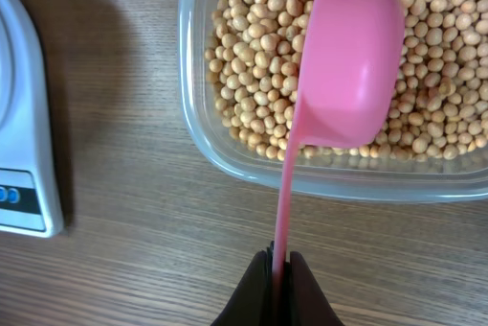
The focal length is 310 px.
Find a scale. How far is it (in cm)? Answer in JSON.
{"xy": [17, 196], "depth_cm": 25.7}
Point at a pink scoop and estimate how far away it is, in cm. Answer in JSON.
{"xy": [353, 44], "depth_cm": 10.3}
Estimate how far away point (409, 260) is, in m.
0.20
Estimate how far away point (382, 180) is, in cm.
13.0
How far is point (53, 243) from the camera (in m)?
0.28
